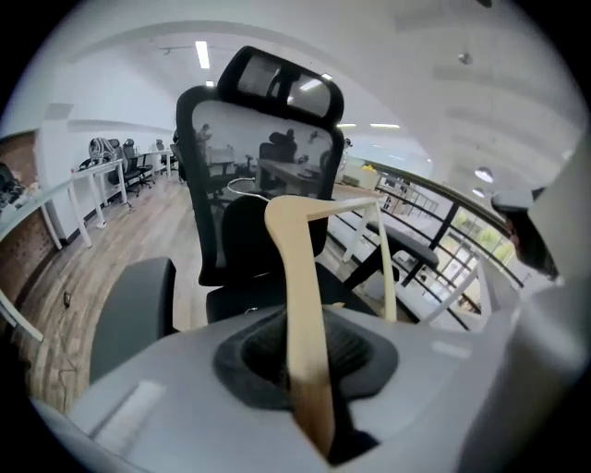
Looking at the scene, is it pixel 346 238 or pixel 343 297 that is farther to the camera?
pixel 346 238

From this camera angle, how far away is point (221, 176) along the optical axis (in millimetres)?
295

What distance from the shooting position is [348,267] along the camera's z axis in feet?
4.493

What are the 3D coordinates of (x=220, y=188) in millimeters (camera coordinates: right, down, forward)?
(-196, -114, 303)

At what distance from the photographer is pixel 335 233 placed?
5.663 feet

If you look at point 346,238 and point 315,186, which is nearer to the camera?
point 315,186

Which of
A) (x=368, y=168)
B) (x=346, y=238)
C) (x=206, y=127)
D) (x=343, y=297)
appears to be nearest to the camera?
(x=206, y=127)

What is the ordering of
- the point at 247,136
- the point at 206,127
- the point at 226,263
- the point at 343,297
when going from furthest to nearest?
1. the point at 343,297
2. the point at 226,263
3. the point at 247,136
4. the point at 206,127

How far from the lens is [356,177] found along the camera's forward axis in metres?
1.009

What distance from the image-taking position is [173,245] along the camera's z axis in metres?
1.078

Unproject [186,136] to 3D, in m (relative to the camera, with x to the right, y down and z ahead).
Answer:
(-0.249, -0.218, 0.215)

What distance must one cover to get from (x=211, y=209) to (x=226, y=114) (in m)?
0.234

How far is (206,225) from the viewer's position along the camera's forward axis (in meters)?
0.308

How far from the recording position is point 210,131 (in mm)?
240

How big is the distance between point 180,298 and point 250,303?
75.9cm

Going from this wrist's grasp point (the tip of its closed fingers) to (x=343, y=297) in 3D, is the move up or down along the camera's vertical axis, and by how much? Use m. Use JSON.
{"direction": "down", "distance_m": 0.179}

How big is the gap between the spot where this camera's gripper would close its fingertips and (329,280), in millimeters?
473

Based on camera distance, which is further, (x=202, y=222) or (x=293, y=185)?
(x=293, y=185)

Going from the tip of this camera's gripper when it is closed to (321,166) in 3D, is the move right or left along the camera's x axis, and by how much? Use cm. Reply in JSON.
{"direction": "right", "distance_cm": 6.5}

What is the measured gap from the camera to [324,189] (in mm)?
487

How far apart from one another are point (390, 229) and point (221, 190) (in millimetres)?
507

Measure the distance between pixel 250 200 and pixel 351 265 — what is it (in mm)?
1303

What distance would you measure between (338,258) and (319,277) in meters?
0.980

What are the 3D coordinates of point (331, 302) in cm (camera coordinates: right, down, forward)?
(11.2, 23.8, 46.0)

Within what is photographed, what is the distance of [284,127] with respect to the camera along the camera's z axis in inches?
13.06

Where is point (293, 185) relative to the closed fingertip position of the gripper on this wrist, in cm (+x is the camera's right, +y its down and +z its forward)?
(-3.0, -21.0, 30.7)

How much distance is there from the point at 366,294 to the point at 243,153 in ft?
4.142
